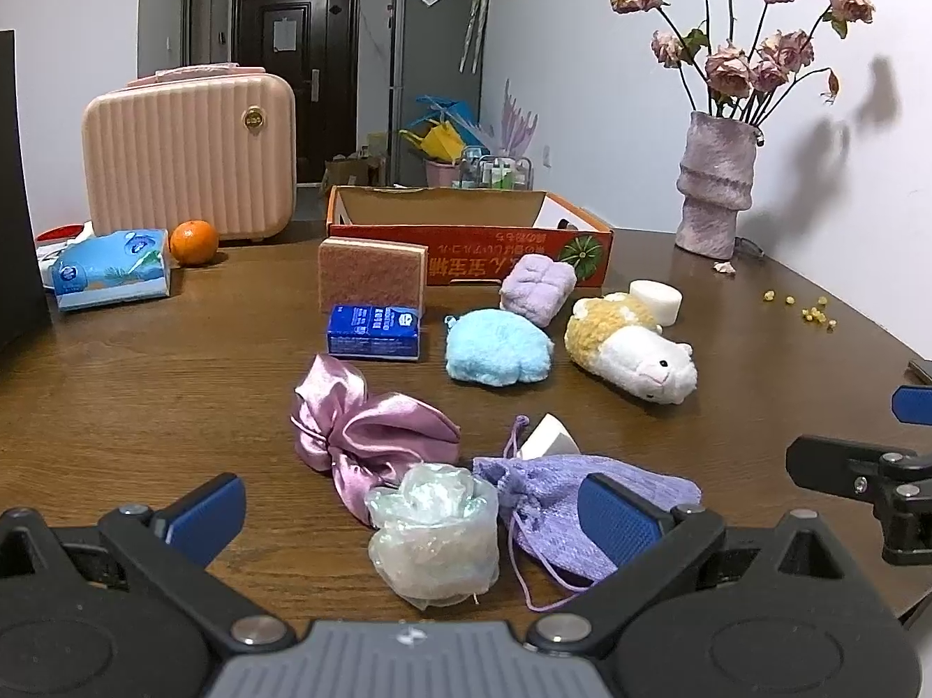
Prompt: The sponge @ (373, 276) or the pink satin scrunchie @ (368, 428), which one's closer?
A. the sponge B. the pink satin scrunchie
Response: B. the pink satin scrunchie

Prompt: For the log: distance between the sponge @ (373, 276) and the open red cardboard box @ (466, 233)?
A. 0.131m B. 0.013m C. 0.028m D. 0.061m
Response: A. 0.131m

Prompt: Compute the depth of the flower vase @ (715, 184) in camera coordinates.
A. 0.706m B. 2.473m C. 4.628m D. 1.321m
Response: A. 0.706m

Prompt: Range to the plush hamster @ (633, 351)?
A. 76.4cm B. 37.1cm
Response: B. 37.1cm

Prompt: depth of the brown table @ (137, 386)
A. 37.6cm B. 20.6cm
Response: A. 37.6cm

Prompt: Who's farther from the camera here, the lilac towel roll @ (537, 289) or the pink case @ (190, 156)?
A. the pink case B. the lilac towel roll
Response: A. the pink case

